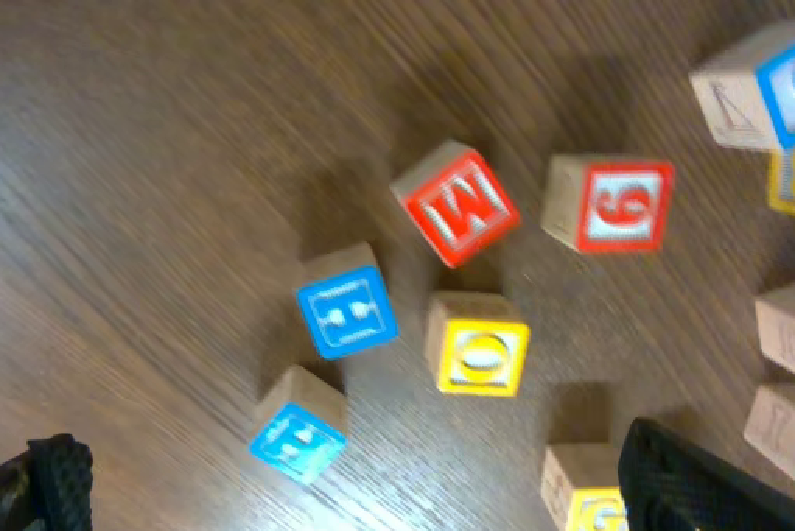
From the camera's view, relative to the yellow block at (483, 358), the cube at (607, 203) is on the right.
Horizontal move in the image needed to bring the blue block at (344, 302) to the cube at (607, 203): right.
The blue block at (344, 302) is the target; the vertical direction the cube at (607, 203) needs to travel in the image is down.
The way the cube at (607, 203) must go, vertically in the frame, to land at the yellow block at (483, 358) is down.
